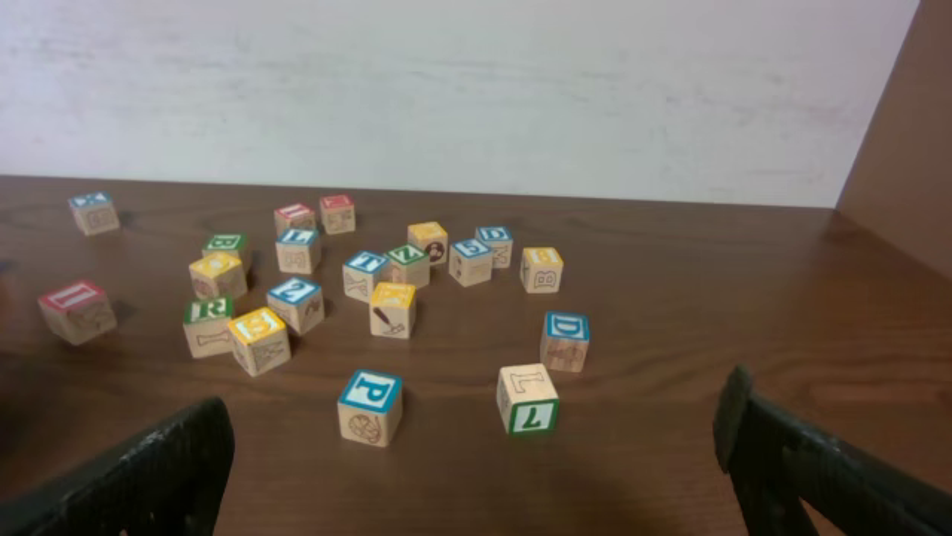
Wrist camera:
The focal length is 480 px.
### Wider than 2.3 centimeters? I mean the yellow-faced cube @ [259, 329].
yes

